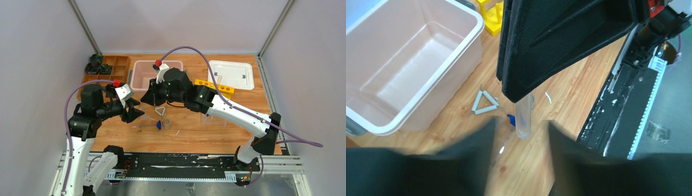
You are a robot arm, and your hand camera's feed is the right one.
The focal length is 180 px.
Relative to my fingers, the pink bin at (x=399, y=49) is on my left.
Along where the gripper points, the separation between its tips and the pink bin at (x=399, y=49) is 29 centimeters.
